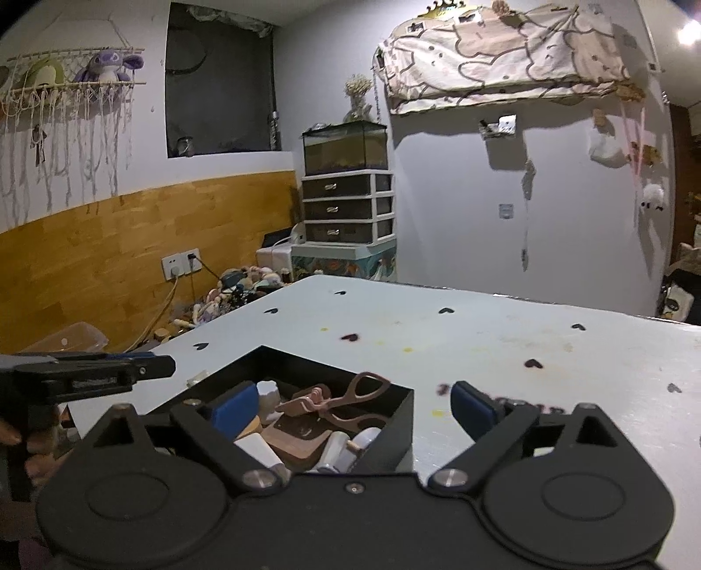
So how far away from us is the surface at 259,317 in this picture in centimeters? 62.9 cm
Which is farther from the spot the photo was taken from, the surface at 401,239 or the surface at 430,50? the surface at 401,239
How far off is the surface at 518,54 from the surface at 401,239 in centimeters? 90.7 cm
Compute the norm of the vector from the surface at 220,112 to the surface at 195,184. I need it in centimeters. 40.1 cm
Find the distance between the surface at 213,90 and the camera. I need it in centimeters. 111.8 cm
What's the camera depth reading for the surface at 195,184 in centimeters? 109.7 cm
